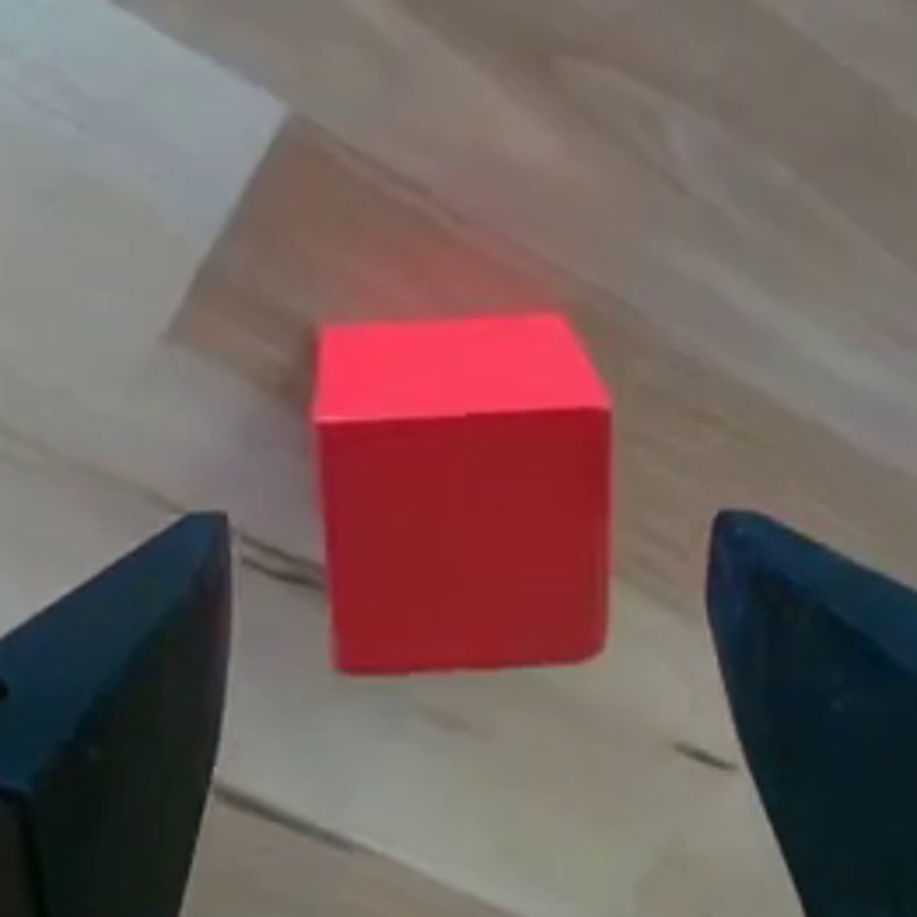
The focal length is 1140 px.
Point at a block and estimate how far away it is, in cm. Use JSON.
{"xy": [460, 400], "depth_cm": 11.6}
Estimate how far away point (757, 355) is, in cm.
14.4
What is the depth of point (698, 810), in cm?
16.9
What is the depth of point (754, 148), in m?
0.135
